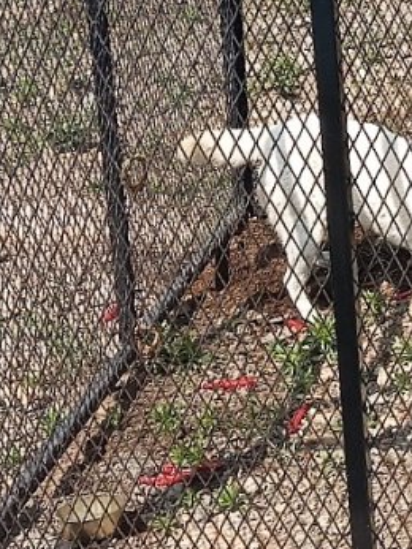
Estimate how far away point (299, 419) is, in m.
3.625
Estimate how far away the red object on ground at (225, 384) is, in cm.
376.2
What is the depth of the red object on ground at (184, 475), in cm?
337.7
